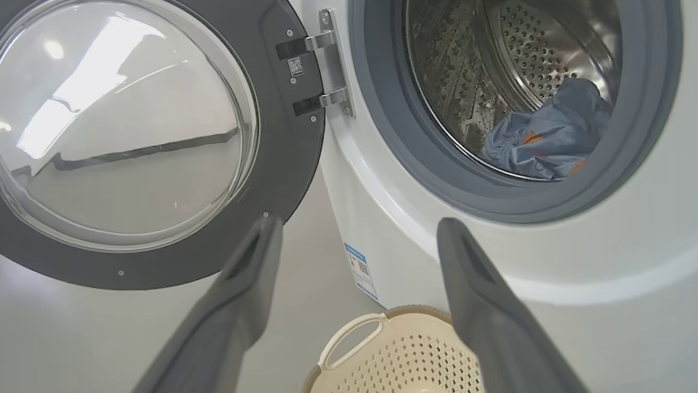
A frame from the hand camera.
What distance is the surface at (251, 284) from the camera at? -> 8.4 cm
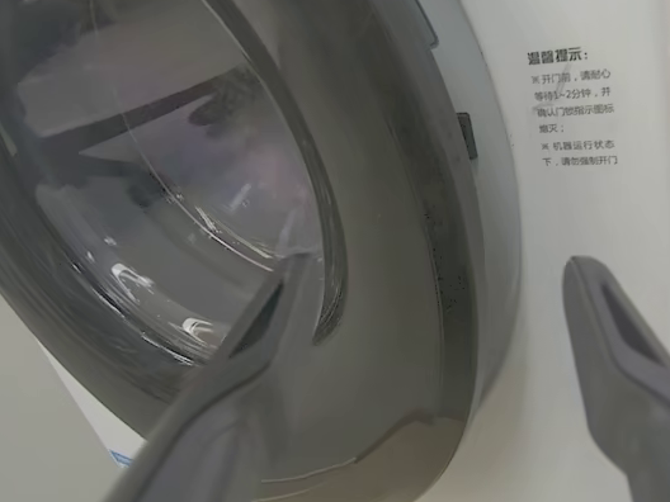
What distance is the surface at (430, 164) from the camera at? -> 21.9 cm
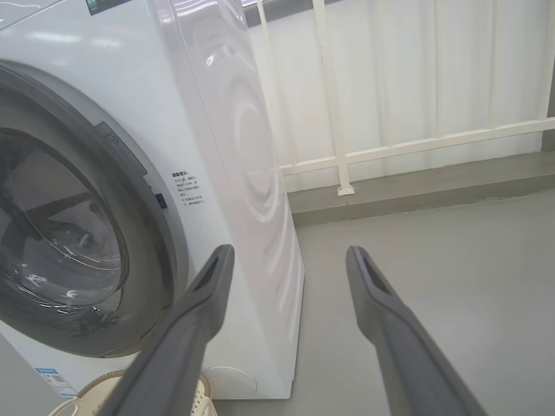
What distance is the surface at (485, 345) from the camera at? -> 56.0 cm
